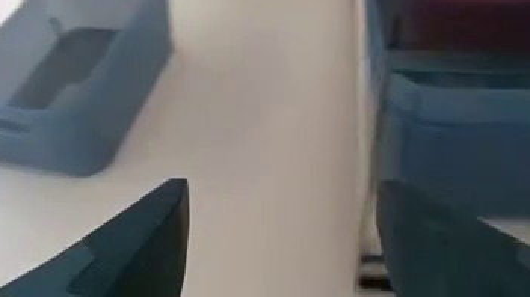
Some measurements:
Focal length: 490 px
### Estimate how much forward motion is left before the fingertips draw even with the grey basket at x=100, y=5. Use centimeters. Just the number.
38.5

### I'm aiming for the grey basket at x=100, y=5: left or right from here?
left

